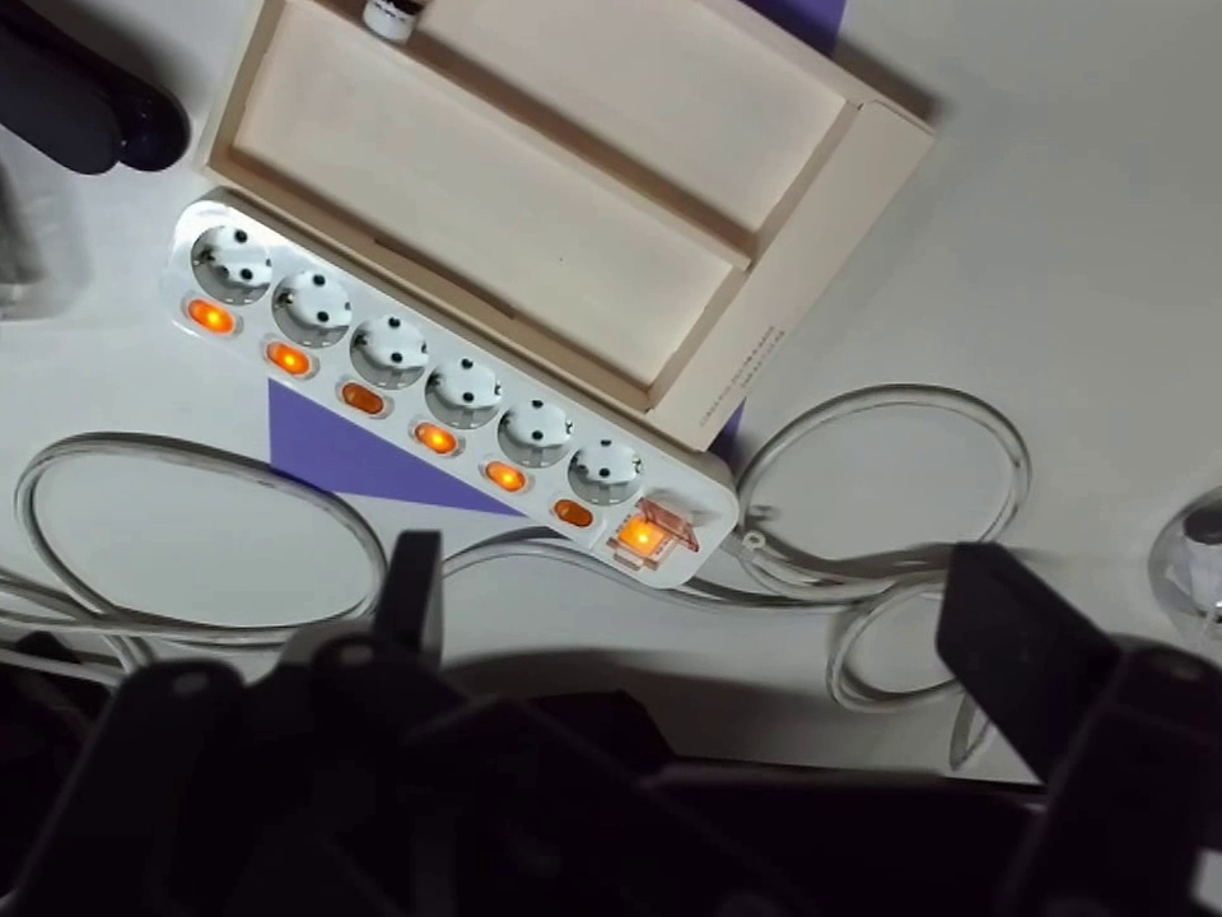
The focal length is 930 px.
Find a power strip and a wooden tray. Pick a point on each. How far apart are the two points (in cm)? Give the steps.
Power strip: pixel (401, 373), depth: about 48.0 cm
Wooden tray: pixel (605, 170), depth: about 43.3 cm
Offset across the image: about 13.5 cm
Depth offset = 48.0 - 43.3 = 4.7 cm
Straight-line distance = sqrt(offset across the image^2 + depth offset^2) = sqrt(13.5^2 + 4.7^2) = 14.3 cm
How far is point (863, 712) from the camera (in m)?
0.601
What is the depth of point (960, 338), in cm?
47.6
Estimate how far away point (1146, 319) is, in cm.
46.4
